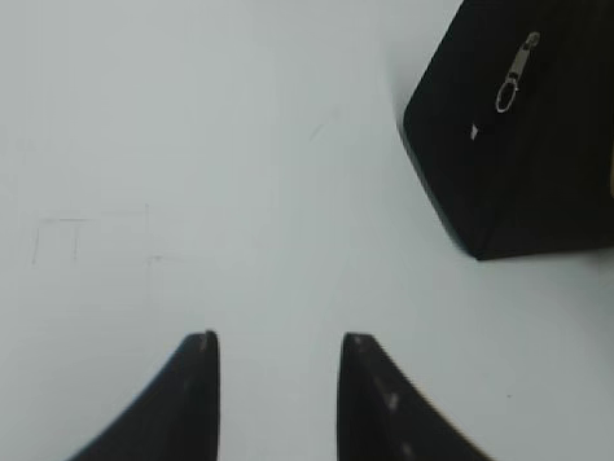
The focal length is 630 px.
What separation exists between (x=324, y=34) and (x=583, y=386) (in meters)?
0.42

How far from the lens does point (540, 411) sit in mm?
399

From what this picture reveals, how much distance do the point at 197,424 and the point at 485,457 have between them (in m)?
0.04

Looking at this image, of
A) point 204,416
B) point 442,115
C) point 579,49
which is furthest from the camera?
point 442,115

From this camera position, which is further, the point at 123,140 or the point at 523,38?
the point at 123,140

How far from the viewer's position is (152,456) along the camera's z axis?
7.7 cm

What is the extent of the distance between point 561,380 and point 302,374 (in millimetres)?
163

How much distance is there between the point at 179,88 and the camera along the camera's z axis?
57.6 cm

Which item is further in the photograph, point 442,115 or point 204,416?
point 442,115

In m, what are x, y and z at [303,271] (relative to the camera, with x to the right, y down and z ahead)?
(-0.002, 0.029, 0.451)

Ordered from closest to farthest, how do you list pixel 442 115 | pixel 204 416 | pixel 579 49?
pixel 204 416
pixel 579 49
pixel 442 115

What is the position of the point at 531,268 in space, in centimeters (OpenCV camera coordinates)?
(16.2, 2.7, 47.4)

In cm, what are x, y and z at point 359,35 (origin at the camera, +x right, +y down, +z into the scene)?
(5.5, -20.4, 66.4)

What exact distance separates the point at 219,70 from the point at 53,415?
35.8 cm

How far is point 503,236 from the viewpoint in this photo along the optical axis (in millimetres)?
457

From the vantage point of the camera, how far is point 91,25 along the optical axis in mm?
633

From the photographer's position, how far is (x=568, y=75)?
0.37m

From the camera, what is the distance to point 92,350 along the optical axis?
39.2 centimetres

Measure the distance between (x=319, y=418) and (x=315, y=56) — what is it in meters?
0.38

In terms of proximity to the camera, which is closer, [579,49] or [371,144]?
[579,49]

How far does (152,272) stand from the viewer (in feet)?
1.43

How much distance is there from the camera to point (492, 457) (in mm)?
377

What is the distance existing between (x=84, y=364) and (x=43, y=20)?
0.41 metres
